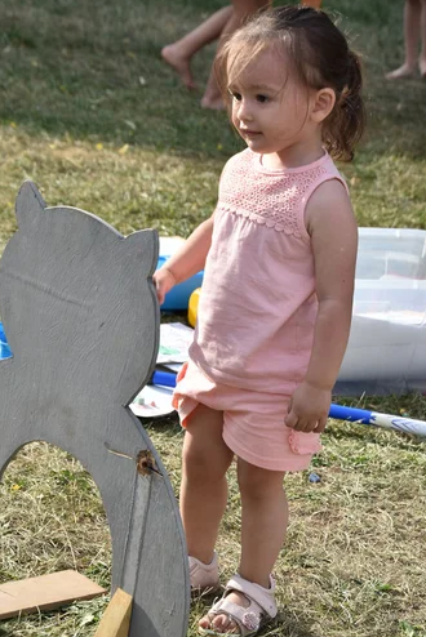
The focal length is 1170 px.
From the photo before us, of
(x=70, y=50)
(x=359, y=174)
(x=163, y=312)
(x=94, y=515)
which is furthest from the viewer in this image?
(x=70, y=50)

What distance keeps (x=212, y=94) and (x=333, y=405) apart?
3.76m

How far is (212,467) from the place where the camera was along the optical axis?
7.89 ft

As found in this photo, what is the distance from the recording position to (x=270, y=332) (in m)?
2.24

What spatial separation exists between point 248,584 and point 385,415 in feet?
3.69

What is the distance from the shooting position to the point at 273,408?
228 cm

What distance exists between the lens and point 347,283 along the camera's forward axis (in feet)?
7.22

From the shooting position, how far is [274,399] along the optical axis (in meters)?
2.28

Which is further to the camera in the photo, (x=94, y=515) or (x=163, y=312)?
(x=163, y=312)

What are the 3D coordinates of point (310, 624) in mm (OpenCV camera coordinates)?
(205, 644, 2437)

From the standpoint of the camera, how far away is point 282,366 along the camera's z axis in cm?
227

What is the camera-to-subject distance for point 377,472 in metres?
3.16

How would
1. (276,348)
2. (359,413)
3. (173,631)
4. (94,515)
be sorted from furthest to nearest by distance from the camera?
1. (359,413)
2. (94,515)
3. (276,348)
4. (173,631)

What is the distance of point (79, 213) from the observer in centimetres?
205

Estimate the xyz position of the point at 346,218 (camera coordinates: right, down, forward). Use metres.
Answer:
(0.25, -0.19, 2.22)

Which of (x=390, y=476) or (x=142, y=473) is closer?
(x=142, y=473)

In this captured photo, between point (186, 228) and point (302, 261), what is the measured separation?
2.71 metres

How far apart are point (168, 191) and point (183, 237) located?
696 millimetres

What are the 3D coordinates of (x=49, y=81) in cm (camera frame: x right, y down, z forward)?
(-99, -144, 710)

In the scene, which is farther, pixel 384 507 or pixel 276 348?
pixel 384 507

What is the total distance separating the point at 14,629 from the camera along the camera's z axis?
2299 millimetres

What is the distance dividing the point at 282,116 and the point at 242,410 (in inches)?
22.7

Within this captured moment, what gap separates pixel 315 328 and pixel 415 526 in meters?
0.93
